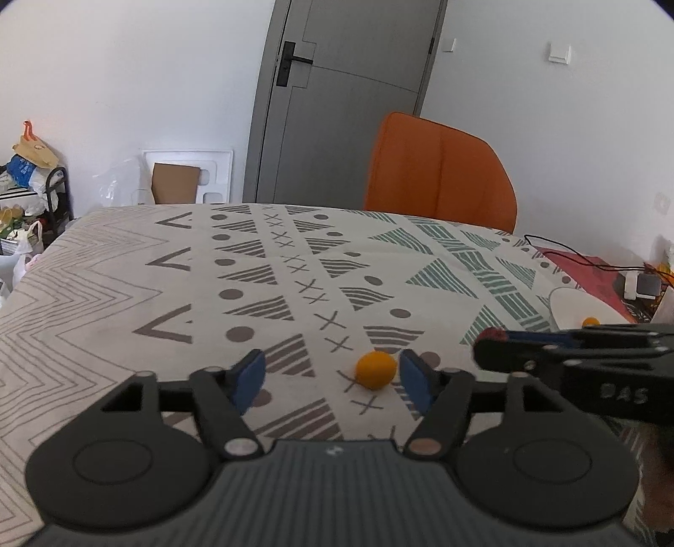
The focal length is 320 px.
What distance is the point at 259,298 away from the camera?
232 mm

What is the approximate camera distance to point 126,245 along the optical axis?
0.254 meters

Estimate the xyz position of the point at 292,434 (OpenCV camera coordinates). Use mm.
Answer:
(-22, 79, 147)

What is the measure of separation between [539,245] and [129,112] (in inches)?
66.14

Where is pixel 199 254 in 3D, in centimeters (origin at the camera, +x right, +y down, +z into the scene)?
(-12.2, -2.4, 26.4)

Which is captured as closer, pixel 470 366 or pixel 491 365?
pixel 491 365

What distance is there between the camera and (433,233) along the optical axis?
42.3 centimetres

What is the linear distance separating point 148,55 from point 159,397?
160.5 cm

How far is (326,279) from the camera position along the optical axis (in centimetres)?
26.8

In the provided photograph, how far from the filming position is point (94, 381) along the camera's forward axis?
5.28 inches

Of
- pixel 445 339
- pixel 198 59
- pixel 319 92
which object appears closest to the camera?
pixel 445 339

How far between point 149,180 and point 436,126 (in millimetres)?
1269

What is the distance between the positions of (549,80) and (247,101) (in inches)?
51.12

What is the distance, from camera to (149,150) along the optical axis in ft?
4.035

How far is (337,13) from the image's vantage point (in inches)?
43.15

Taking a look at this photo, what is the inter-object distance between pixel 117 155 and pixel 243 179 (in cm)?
68.6

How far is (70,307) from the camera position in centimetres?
17.3

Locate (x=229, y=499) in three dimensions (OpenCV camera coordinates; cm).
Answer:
(-1.8, 3.8, 4.3)

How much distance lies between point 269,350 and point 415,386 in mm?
102

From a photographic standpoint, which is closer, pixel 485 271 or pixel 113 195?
pixel 485 271

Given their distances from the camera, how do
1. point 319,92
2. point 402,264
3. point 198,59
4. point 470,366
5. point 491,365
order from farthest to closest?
point 319,92, point 198,59, point 402,264, point 470,366, point 491,365

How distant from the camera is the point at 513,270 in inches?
15.13

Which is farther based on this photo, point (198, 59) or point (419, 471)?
point (198, 59)
